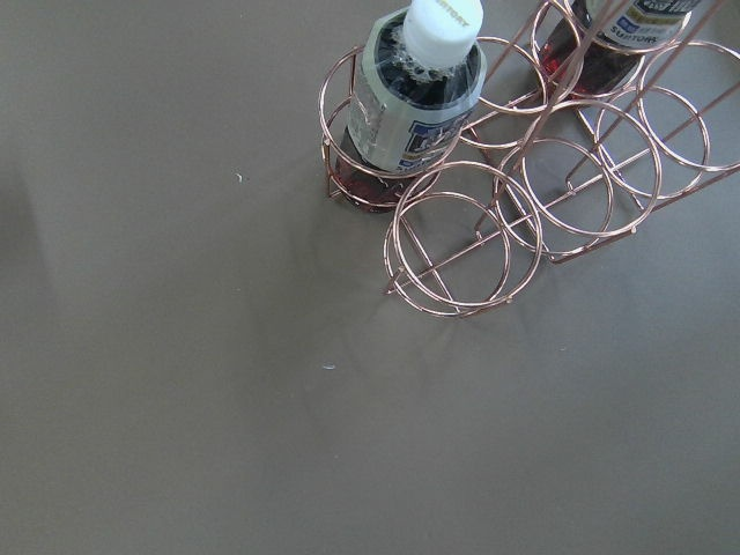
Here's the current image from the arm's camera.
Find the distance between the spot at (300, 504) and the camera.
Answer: 387 mm.
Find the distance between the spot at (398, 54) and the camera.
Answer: 241 mm.
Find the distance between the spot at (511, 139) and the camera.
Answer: 443 mm.
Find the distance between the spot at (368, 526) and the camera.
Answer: 388 mm.
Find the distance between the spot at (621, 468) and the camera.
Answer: 407 mm.
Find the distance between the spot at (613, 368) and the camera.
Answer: 419 mm.
